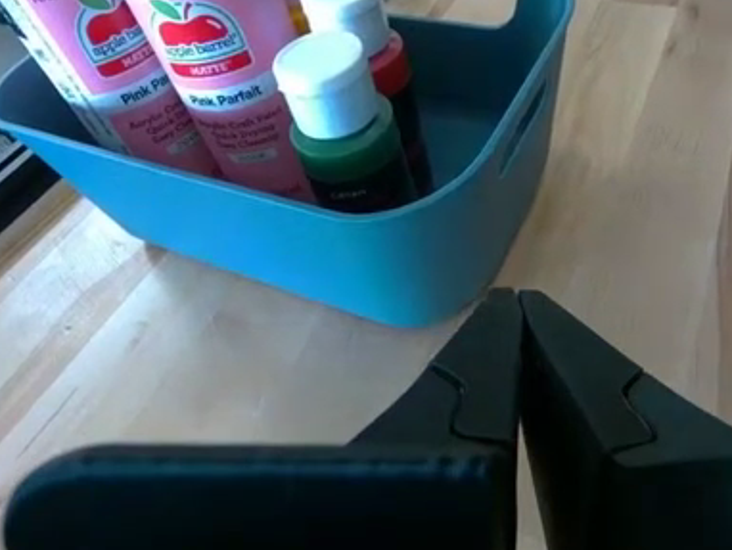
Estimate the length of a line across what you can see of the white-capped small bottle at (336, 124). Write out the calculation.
Real size ≈ 3.2 cm
Edges: (292, 137), (392, 109)
Apparent size = √((392 − 292)² + (137 − 109)²) = 104 px
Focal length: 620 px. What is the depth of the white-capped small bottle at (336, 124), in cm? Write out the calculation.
Distance from the camera = focal length × real size ÷ apparent size = 620 × 3.2 ÷ 104 = 19.1 cm
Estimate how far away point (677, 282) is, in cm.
23.1
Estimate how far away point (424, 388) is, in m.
0.070
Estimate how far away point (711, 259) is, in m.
0.236
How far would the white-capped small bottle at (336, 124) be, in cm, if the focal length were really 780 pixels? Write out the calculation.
Distance from the camera = focal length × real size ÷ apparent size = 780 × 3.2 ÷ 104 = 24.0 cm
